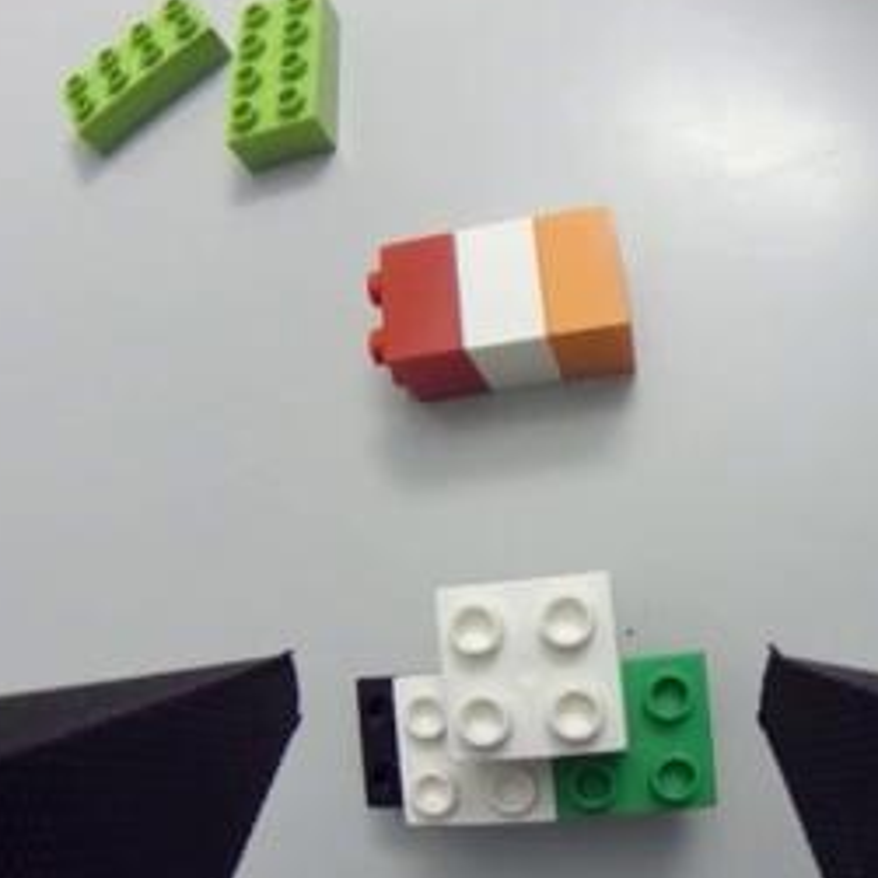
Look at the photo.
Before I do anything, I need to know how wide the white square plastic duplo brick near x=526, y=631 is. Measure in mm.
Around 31mm
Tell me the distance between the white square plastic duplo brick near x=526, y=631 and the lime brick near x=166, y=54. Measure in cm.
Around 24.1cm
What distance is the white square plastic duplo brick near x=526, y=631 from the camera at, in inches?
Around 5.3in
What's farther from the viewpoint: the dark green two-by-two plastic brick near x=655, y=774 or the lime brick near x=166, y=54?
The lime brick
